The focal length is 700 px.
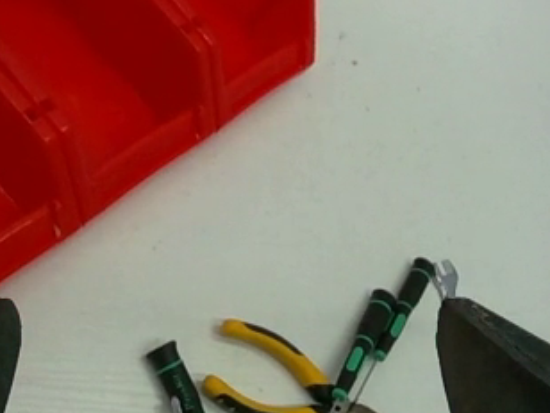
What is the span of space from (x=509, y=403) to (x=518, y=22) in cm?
74.3

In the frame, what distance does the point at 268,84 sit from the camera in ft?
1.659

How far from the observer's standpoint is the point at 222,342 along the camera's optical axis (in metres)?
0.443

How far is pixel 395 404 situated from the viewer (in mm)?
491

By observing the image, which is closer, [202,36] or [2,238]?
[2,238]

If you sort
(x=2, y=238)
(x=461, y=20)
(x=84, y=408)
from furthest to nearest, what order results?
(x=461, y=20), (x=84, y=408), (x=2, y=238)

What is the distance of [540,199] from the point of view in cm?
67.0

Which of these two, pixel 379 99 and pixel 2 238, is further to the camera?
pixel 379 99

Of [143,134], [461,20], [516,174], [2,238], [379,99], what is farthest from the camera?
[461,20]

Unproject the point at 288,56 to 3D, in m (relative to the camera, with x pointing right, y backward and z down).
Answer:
(0.009, -0.520, -0.110)

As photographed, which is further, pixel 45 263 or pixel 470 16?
pixel 470 16

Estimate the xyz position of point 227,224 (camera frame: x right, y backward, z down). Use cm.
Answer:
(-3.3, -48.2, 1.3)

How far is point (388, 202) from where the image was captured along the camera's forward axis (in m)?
0.568

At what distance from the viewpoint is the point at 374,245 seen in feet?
1.774

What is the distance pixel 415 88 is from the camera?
25.32 inches

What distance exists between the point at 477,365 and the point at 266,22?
1.475ft

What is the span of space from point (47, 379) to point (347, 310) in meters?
0.218

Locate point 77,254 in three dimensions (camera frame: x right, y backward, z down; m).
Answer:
(-0.120, -0.418, 0.029)

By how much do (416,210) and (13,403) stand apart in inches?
13.76

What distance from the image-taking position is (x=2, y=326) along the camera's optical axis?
0.138m

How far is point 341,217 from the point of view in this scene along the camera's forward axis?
53.6cm

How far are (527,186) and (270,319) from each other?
328 mm

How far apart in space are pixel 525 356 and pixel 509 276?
526mm
